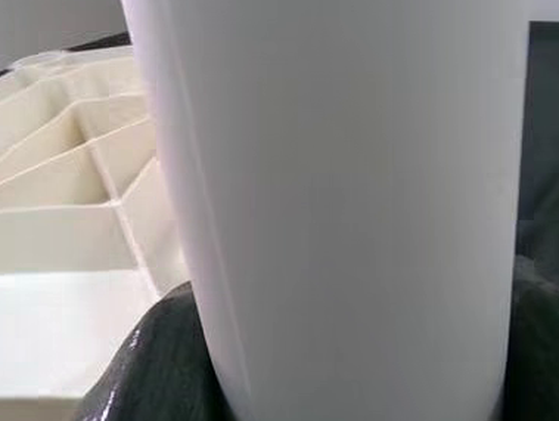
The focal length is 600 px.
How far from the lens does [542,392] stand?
6.1 centimetres

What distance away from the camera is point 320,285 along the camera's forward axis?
0.06 meters

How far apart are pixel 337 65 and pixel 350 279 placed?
0.02m

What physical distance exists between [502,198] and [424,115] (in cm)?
1.3

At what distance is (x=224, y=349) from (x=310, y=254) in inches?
0.66

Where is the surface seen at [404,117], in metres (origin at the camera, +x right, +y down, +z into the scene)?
(0.011, -0.008, 0.053)

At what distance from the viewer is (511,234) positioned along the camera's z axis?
6.2cm

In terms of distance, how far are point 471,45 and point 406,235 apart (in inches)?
0.71

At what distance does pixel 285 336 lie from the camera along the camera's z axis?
5.9 centimetres

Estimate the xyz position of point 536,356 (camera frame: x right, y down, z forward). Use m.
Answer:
(0.028, 0.016, 0.063)

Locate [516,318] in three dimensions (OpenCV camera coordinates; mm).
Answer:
(28, 12, 68)

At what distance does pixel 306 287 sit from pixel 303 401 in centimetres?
1.3

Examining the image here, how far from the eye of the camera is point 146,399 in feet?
0.20

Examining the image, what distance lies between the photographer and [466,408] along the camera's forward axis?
6.3cm

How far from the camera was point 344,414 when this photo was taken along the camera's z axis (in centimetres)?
6.1

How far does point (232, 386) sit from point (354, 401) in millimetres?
14

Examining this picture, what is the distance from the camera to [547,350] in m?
0.06

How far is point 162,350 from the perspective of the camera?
67mm
